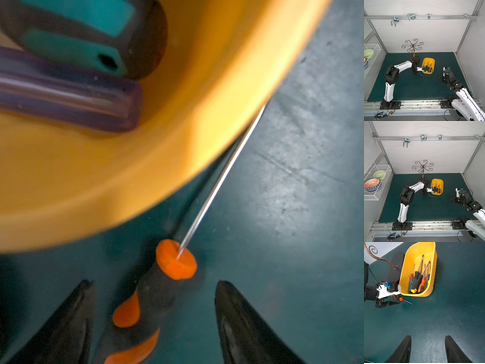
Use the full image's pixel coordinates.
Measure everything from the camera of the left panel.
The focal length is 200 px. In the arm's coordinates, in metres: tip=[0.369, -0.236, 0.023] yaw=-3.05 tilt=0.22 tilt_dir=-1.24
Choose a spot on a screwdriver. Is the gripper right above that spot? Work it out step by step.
Screwdriver: pixel (152, 299)
Where the gripper would land: (158, 293)
Offset right in the image ≈ -0.003 m
Offset up in the image ≈ 0.002 m
Image right, in the arm's axes = (cos(yaw), sin(yaw)) = (cos(-3.05), sin(-3.05)) = (-0.996, -0.091)
Image up, in the arm's axes = (-sin(yaw), cos(yaw)) = (0.091, -0.996)
Move = offset right × image right + offset up × image up = -0.003 × (-0.996, -0.091) + 0.002 × (0.091, -0.996) = (0.003, -0.002) m
Goal = tip + move = (0.369, -0.236) + (0.003, -0.002) = (0.372, -0.238) m
Length of the move = √(0.003² + (-0.002)²) = 0.004 m
Lined up (within 0.02 m)? 0.004 < 0.02, so yes
